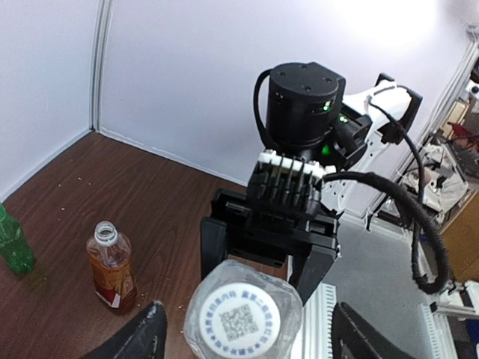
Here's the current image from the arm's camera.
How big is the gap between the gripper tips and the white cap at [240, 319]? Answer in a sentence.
Distance is 0.6 in.

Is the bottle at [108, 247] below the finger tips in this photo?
No.

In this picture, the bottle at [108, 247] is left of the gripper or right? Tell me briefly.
Hmm, left.

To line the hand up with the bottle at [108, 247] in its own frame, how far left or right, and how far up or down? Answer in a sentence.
It's 7.2 in to the left and 4.1 in down.

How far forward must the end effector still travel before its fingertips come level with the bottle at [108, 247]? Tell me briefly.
6.6 in more.

